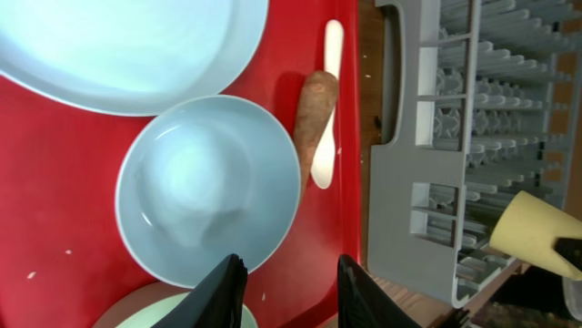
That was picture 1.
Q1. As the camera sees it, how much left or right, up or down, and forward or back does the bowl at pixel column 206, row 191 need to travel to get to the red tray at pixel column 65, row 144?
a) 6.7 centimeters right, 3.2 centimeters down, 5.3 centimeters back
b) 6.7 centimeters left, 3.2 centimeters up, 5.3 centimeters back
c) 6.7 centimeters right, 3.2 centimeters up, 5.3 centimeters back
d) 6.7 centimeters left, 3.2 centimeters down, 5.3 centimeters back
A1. b)

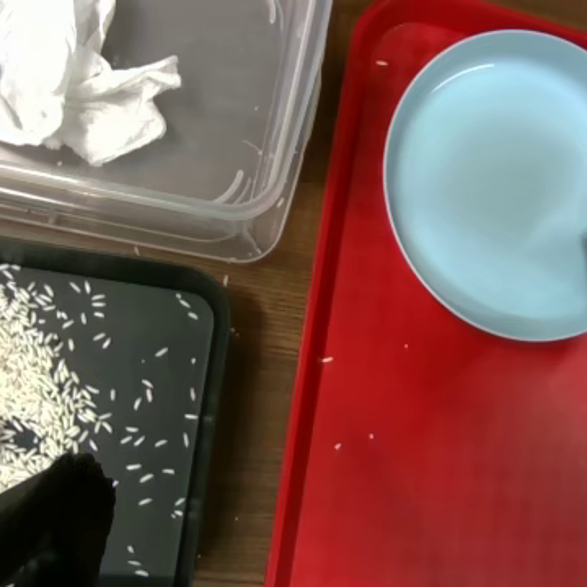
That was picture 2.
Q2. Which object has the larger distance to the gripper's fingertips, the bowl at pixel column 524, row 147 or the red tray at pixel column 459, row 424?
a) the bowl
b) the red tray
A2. a)

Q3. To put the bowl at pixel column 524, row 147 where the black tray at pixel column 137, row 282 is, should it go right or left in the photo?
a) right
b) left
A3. b)

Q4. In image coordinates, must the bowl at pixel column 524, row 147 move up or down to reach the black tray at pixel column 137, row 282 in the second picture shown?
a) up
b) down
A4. b)

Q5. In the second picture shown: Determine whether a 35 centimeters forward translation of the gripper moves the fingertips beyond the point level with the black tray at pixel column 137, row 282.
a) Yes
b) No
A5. a)

